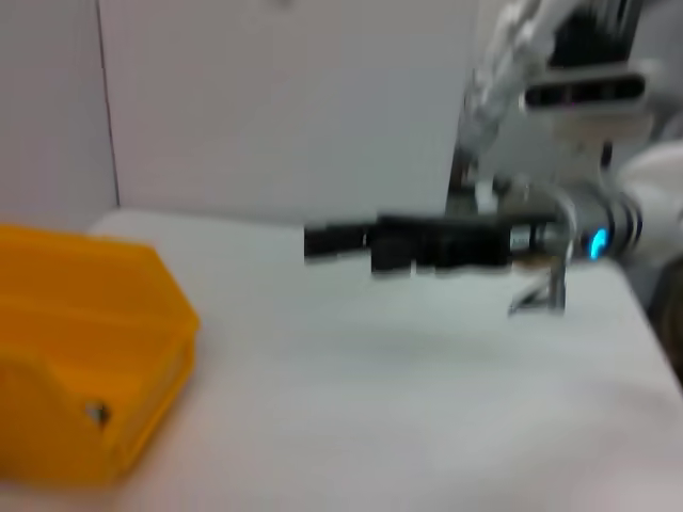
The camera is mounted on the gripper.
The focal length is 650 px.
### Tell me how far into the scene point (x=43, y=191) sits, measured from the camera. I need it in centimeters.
65.7cm or so.

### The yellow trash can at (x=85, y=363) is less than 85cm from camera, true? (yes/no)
yes

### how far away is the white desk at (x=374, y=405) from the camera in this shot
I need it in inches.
Somewhere near 19.7in.

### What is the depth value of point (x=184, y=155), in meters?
That's 0.778m.

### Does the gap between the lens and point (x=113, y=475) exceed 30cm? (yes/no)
yes

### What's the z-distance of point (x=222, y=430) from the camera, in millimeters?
467mm, roughly.

